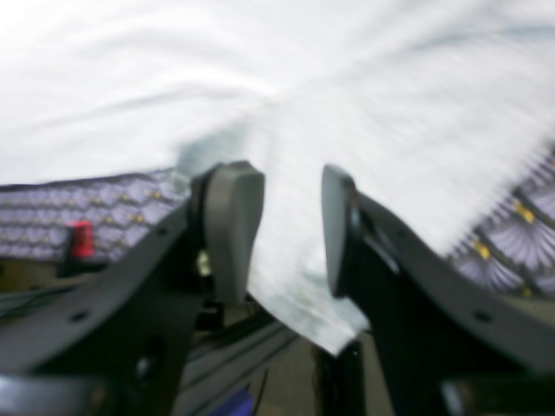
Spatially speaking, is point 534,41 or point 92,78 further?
point 92,78

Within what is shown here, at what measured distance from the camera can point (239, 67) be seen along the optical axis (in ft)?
0.749

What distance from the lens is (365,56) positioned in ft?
0.627

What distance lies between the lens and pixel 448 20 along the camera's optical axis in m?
0.171

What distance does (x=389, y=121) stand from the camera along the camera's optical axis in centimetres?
18.3

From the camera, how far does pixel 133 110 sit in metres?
0.275

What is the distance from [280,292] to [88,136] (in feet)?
0.776

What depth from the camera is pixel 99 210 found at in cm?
28.3

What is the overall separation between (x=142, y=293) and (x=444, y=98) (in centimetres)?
17.6

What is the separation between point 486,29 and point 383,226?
0.152 m

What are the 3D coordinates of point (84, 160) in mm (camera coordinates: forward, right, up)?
(298, -179, 44)

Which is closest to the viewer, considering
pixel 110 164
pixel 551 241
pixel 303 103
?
pixel 551 241

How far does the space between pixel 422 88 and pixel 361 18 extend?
6.0cm

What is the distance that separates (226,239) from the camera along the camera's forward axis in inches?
3.36

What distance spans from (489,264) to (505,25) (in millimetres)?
123

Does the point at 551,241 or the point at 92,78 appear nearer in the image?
the point at 551,241

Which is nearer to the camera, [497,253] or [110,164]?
[497,253]

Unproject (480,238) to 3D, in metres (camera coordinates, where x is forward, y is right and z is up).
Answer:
(0.161, 0.105, -0.016)

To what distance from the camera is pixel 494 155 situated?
160mm

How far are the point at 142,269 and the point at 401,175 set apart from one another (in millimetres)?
151

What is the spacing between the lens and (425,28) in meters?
0.175

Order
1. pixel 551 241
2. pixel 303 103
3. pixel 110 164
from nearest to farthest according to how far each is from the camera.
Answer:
pixel 551 241 → pixel 303 103 → pixel 110 164

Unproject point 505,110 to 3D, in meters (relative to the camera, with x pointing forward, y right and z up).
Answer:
(0.158, 0.116, 0.050)
